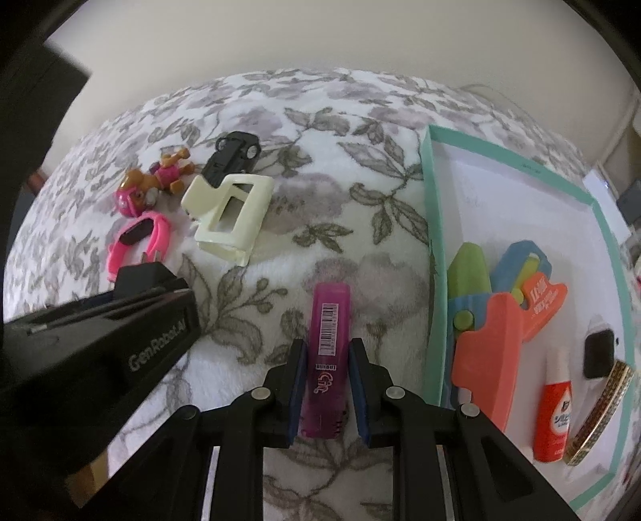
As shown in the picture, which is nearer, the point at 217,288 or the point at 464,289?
the point at 464,289

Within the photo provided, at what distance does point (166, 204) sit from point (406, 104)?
27.1cm

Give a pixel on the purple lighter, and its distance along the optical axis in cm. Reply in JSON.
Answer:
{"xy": [329, 353], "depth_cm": 11.6}

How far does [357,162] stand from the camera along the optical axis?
0.18m

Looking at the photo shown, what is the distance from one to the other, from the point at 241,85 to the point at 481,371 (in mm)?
418

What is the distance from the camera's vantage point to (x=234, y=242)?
0.395ft

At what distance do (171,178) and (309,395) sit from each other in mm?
194

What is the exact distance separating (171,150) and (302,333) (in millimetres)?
249

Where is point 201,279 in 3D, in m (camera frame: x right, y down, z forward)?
(-0.079, -0.002, 0.145)

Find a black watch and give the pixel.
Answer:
(599, 355)

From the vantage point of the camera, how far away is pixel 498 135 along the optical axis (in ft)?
0.66

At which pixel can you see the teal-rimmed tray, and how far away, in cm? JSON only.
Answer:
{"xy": [435, 241], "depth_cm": 12.6}

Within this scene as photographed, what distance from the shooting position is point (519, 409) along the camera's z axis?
0.328ft

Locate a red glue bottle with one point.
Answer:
(555, 417)

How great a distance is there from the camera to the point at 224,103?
242 mm

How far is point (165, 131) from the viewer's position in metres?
0.23

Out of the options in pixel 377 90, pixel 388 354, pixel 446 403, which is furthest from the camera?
pixel 377 90

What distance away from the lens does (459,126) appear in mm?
203

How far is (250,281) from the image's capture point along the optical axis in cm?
14.3

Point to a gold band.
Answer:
(601, 413)

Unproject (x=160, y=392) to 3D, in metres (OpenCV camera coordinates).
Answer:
(-0.101, 0.068, 0.117)

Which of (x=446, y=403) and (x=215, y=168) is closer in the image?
(x=446, y=403)
